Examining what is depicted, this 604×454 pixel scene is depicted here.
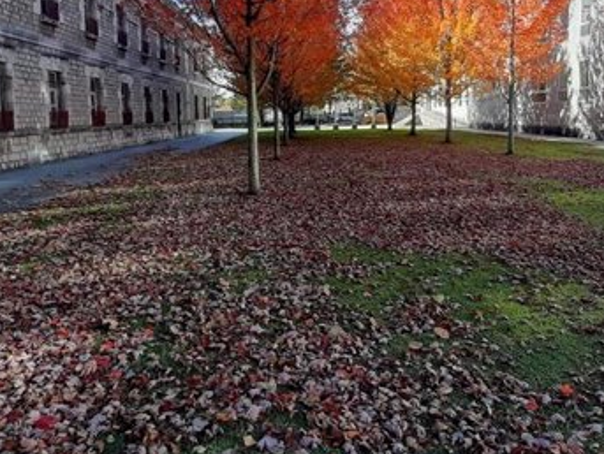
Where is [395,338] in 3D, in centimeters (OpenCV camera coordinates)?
(77, 88, 442)

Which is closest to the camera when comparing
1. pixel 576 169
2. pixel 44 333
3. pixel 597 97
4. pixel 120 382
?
pixel 120 382

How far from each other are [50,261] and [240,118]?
2312 inches

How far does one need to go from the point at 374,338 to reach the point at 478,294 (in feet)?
4.66

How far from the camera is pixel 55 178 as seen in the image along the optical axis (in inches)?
572

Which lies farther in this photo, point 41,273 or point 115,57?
point 115,57

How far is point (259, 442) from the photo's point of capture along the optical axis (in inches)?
125

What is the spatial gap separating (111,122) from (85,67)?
10.5 ft

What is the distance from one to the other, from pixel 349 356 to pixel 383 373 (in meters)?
0.34

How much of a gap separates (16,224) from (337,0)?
11249 millimetres

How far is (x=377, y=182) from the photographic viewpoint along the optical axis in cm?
1212

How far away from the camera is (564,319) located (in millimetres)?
4665

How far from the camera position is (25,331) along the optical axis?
183 inches

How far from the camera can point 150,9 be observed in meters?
11.8

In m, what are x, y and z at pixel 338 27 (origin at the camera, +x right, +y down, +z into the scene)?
(1.51, -8.13, 20.32)

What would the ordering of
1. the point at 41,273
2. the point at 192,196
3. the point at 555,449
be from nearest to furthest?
1. the point at 555,449
2. the point at 41,273
3. the point at 192,196

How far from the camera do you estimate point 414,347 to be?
424cm

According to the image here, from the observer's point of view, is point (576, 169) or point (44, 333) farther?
point (576, 169)

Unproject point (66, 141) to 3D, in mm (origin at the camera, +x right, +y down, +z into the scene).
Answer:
(-9117, -3406, 20205)

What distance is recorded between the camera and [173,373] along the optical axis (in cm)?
394

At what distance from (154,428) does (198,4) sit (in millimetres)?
10130

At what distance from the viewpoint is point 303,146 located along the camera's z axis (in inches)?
899
